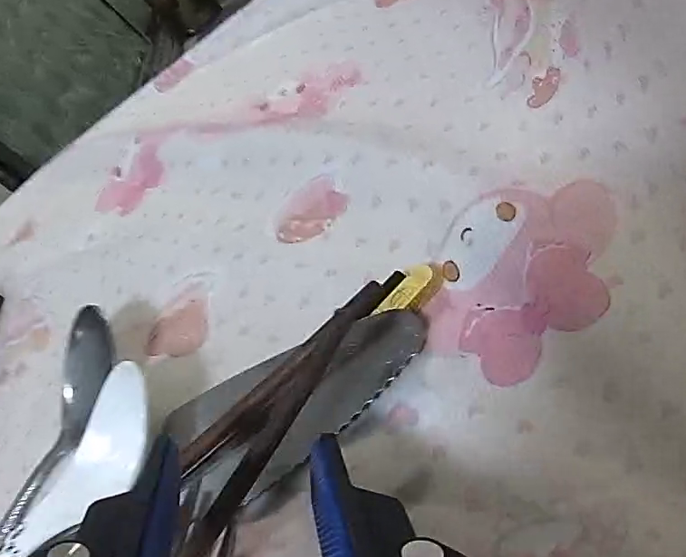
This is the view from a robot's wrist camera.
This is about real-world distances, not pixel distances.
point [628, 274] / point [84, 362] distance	17 cm
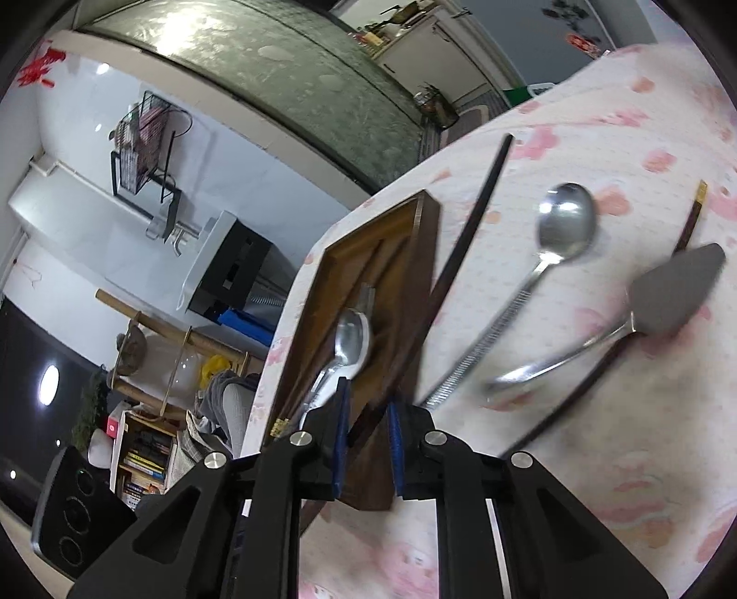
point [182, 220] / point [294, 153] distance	68 cm
